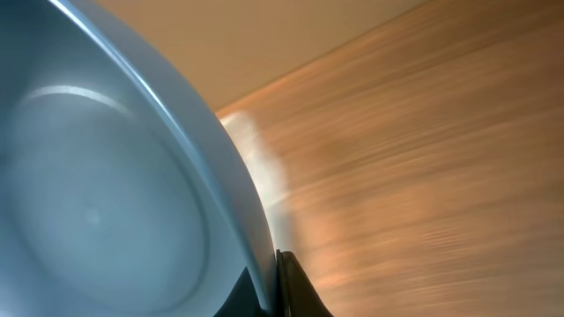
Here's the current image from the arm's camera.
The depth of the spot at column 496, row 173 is 0.346 metres.
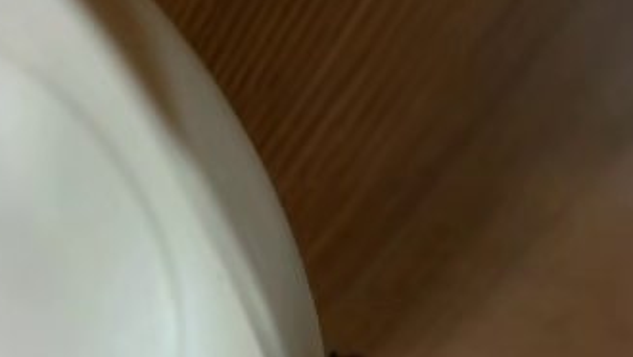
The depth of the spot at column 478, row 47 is 0.129 metres.
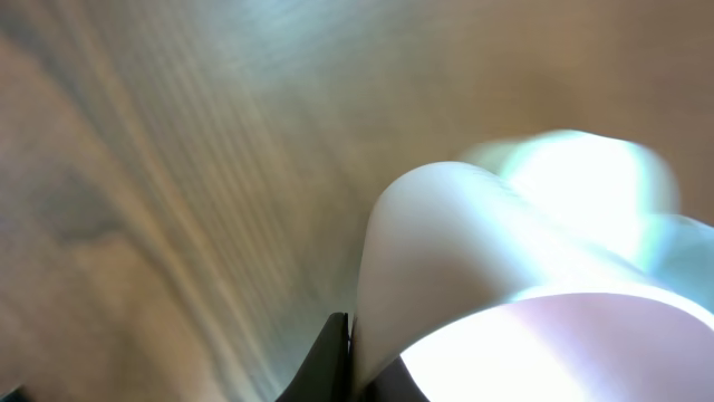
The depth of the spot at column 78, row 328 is 0.240 metres.
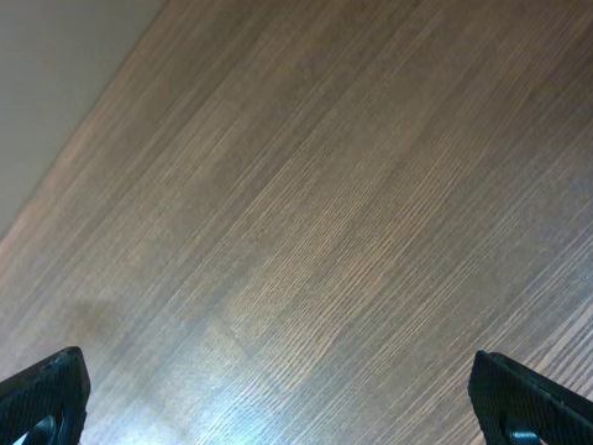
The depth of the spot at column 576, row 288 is 0.289 metres.
